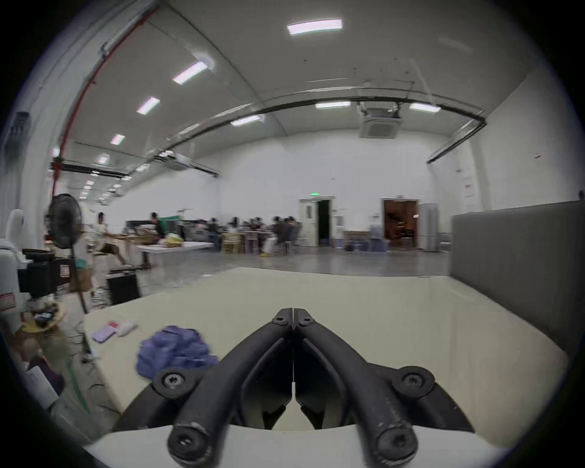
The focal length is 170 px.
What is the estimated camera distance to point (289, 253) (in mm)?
5501

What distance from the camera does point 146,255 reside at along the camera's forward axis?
120.12 inches

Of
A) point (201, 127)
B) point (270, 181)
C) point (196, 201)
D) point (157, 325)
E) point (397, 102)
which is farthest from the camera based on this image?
point (196, 201)

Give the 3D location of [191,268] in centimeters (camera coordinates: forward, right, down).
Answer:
(342.1, -226.6, 76.9)

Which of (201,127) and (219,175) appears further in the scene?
(219,175)

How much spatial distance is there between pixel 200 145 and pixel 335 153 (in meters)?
6.823

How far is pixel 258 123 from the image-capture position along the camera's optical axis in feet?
20.714

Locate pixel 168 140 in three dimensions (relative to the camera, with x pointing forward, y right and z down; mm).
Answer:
(5930, -5806, -4373)

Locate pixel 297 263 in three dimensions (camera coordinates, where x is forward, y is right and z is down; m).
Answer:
(4.379, 0.121, 0.743)

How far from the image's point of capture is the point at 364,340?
1.654 feet

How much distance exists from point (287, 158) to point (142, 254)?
22.112 ft

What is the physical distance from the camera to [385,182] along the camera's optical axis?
628.2 centimetres

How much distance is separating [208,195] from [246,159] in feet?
9.681

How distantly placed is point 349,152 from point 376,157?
3.905 ft

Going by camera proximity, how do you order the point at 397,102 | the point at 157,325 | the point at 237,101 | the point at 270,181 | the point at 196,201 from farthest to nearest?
the point at 196,201, the point at 270,181, the point at 237,101, the point at 397,102, the point at 157,325

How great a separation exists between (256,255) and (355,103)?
20.943 feet

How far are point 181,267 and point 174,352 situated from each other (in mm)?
3830

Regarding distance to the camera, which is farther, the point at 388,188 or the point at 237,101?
the point at 388,188

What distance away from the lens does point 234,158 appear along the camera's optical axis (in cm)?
821.9

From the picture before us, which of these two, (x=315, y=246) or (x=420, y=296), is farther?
(x=315, y=246)

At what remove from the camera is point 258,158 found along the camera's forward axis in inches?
308.56

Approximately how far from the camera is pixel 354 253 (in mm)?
5635

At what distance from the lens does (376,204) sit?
6447 millimetres
